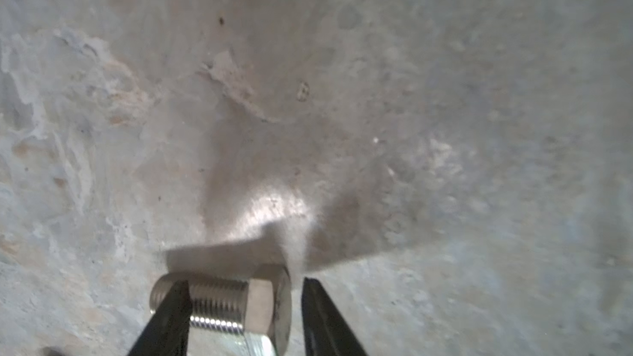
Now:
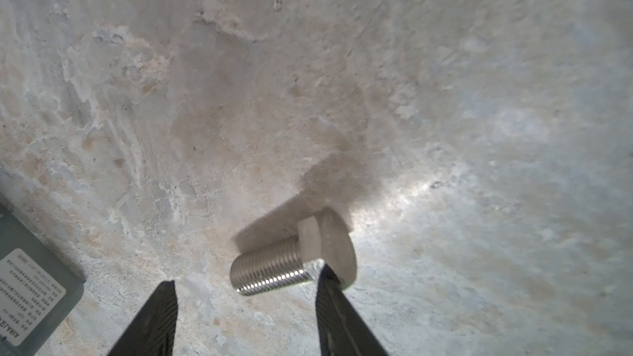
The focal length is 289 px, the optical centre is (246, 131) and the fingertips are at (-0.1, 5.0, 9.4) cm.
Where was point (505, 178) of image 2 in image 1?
[455, 313]
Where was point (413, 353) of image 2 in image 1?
out of view
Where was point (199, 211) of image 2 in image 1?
[148, 256]
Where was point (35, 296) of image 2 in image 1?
out of view
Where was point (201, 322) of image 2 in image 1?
[122, 347]
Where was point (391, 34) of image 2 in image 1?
[409, 168]
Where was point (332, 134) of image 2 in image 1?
[316, 233]
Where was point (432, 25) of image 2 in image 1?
[450, 175]
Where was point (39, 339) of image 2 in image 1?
out of view
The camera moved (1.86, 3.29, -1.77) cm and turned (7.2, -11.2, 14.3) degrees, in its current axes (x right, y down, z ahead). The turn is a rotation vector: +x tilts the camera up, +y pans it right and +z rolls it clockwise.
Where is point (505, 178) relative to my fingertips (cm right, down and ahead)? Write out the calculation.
Same point in image 1: (455, 313)
Lens distortion: small
Without the rotation = (455, 313) rotated by (-7.2, 11.2, -14.3) degrees = (645, 330)
Shift in y = 330 - 178 = 152 px
Pixels from centre = 330 - 131 = 199 px
Depth = (focal length * move down - pixels from centre * move ahead) / shift = (289 * 3.29 - 199 * (-1.77)) / 152 = (950.81 - (-352.23)) / 152 = 1303.04 / 152 = 8.6 cm
Right of the camera = (x - centre x) * depth / focal length = (505 - 246) * 8.6 / 289 = 7.7 cm
Down from the camera = (y - centre y) * depth / focal length = (178 - 131) * 8.6 / 289 = 1.4 cm
From the fingertips = (right, down, depth) - fingertips = (7.7, 1.4, 8.6) - (-0.1, 5.0, 9.4) = (7.8, -3.6, -0.8) cm
Between the fingers? no
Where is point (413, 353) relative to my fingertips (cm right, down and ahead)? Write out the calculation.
Same point in image 1: out of view, so can't triangulate
Depth: about 12.4 cm
Right of the camera: about 7.3 cm
Down from the camera: about 8.9 cm
From the fingertips = (right, down, depth) - fingertips = (7.3, 8.9, 12.4) - (-0.1, 5.0, 9.4) = (7.4, 3.9, 3.0) cm
Between the fingers? no
